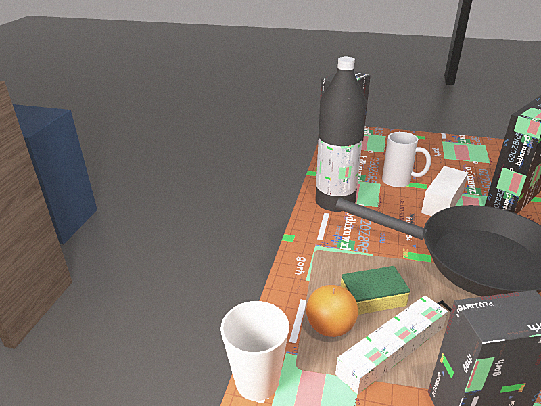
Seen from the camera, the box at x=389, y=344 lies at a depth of 0.656 metres.
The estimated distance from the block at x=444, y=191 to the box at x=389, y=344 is 0.421 metres.
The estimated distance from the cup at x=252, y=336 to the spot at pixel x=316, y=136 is 2.279 metres.
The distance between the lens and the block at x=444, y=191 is 0.958 metres.
